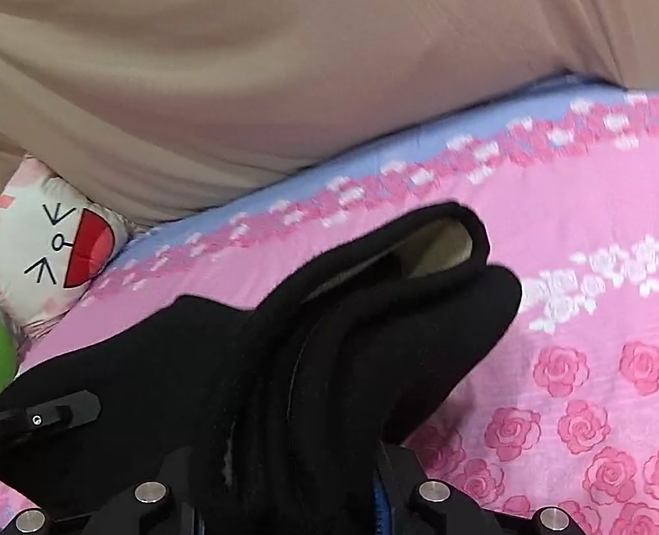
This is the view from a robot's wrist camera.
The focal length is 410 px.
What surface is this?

It looks like a bed covered with a pink sheet printed with roses and edged with a blue band.

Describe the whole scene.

A bunched-up piece of black fabric with a pale lining is at the gripper, above a pink floral sheet. Beige cloth stretches across the top, and a white cushion with a cartoon face and a big red mouth sits at the left. A bit of something green shows at the left edge below the cushion.

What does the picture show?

It shows folded black fabric at a black gripper over a pink rose-patterned sheet, with a smiling-face cushion and beige cloth behind.

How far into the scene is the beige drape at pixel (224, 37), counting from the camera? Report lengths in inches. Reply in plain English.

The distance between the lens and the beige drape at pixel (224, 37) is 19.0 inches.

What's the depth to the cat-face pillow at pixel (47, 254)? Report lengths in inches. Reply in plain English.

Judging by eye, the cat-face pillow at pixel (47, 254) is 29.5 inches from the camera.

